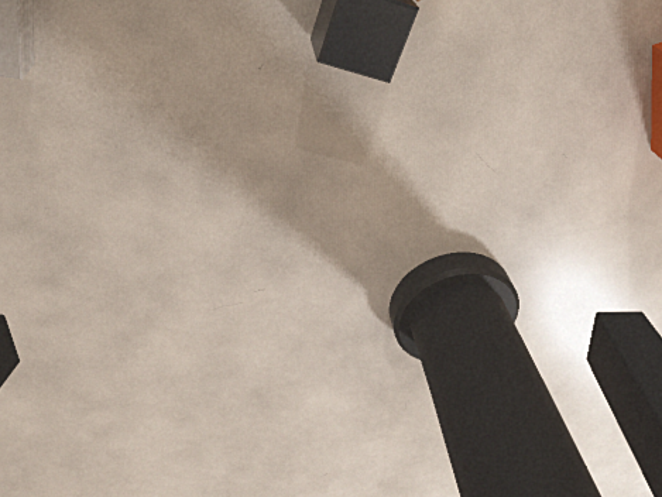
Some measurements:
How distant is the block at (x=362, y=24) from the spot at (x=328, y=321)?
22.2 centimeters.
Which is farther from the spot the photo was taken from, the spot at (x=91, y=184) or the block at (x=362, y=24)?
The spot at (x=91, y=184).
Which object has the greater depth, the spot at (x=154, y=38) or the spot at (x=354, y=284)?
The spot at (x=354, y=284).
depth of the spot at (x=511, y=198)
39.9 centimeters.
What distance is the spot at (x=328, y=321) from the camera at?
44.4 centimeters.
